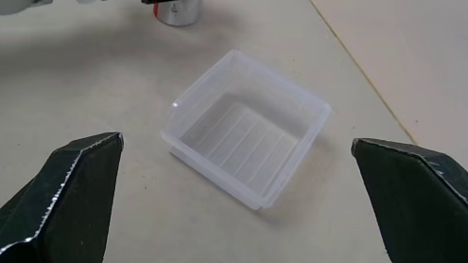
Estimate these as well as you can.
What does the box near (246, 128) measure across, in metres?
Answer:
0.103 metres.
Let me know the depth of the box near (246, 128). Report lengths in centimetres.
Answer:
32.2 centimetres.
